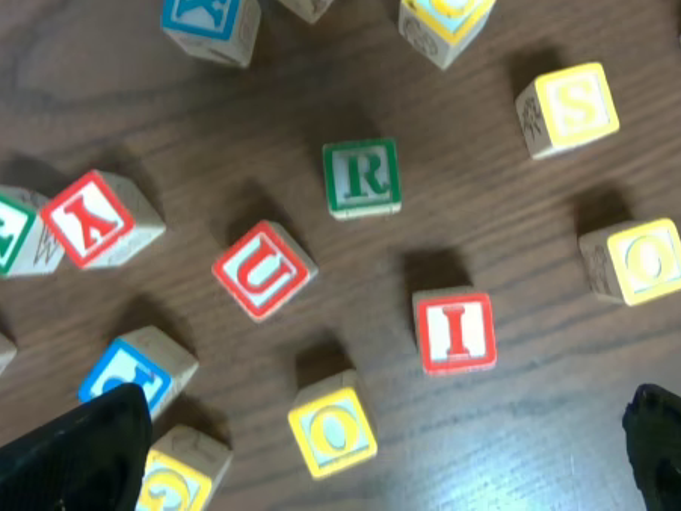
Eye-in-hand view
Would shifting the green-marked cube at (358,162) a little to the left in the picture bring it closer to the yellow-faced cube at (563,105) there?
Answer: no
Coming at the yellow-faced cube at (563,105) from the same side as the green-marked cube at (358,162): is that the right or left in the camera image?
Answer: left
